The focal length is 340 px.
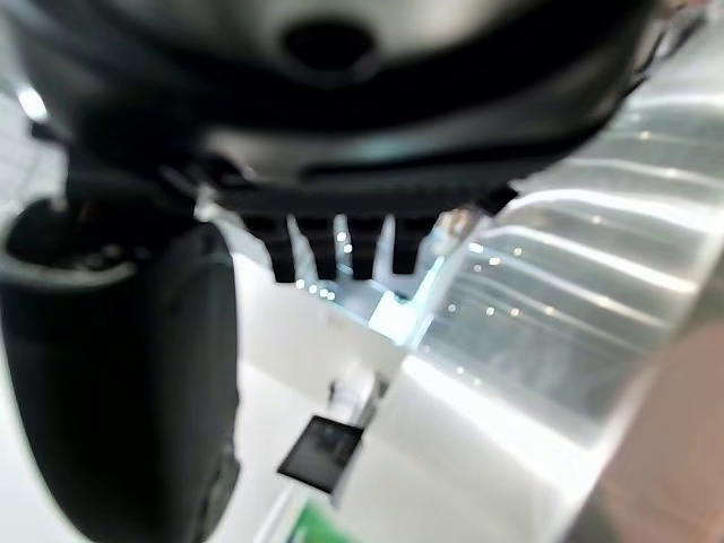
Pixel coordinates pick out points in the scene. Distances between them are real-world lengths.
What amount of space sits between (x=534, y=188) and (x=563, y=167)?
25 mm

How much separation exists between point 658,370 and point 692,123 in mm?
133

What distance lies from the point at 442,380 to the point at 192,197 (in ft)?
0.855

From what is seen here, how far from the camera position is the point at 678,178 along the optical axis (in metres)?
0.174

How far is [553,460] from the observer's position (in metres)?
0.166

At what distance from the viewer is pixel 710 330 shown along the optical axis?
138mm

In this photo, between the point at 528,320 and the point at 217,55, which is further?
the point at 528,320

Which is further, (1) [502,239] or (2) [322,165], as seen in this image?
(1) [502,239]

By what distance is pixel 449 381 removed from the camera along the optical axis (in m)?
0.272

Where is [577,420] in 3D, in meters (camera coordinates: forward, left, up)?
(0.166, -0.105, -0.067)

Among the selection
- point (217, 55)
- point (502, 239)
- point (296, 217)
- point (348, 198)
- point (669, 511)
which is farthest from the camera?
point (502, 239)

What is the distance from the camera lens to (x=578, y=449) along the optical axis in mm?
159

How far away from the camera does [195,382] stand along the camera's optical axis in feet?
0.204

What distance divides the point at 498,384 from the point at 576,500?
7.6 centimetres

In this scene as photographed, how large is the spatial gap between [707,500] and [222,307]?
0.559 ft

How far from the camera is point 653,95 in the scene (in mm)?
197

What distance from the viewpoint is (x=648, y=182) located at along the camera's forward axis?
0.603 feet

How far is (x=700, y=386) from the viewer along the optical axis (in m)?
0.132

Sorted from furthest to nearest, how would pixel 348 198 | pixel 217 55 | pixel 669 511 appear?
pixel 669 511
pixel 348 198
pixel 217 55

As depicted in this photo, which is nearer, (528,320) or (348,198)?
(348,198)

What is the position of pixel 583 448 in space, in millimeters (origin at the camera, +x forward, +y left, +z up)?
(158, -103, -77)

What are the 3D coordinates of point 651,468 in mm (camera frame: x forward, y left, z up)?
(133, -114, -74)

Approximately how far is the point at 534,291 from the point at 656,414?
94mm
